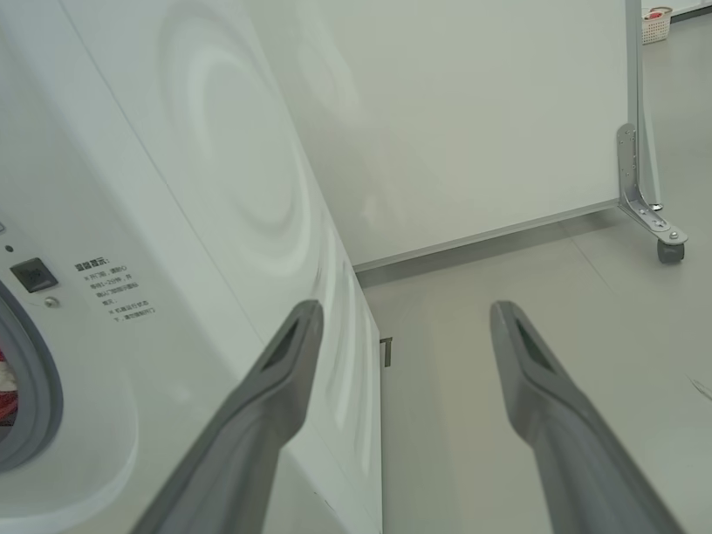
Tell me the distance from the camera to the spot at (350, 316). I need it in mm. Roughly is fine.
=> 667
What's the camera's distance to the spot at (516, 284), in mm? Roughly is fine.
=> 888
Tell me how far it is between the spot at (703, 49) and the white panel located at (442, 92). I need it in mm. Roughly is fine.
=> 2061
If you measured from the camera, would the spot at (603, 344) or the spot at (605, 198) be closer?
=> spot at (603, 344)
Distance of the spot at (434, 271) from camera < 800 millimeters?
=> nope
Find the depth of the white panel located at (442, 92). I need it in mm. Roughly is fine.
=> 805
How far back from the lens is the spot at (703, 49), in mm? Roughly is fine.
=> 1982
